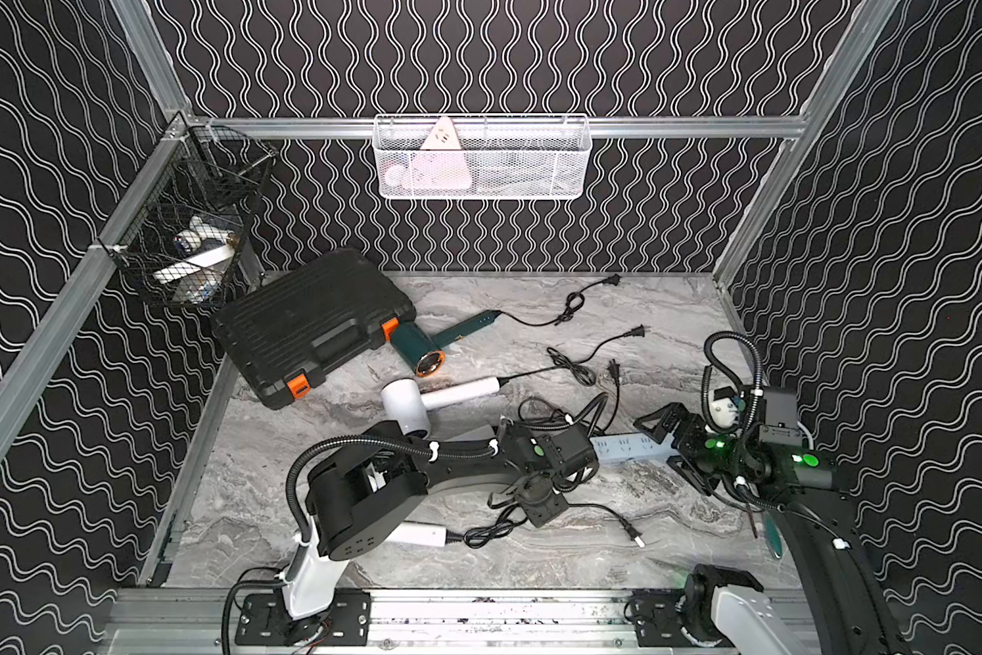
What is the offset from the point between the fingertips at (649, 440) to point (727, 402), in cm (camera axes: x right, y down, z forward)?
9.2, -7.2, -6.5
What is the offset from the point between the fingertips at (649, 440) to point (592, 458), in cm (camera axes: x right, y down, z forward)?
-11.5, 0.6, -8.4
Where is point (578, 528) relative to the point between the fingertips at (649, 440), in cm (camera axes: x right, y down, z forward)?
-10.2, 16.6, 5.7
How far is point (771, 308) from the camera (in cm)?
107.9
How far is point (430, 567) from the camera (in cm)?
81.3
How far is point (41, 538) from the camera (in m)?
0.644
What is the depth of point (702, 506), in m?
0.871
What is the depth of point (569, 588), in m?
0.794
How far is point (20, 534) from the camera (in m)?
0.605
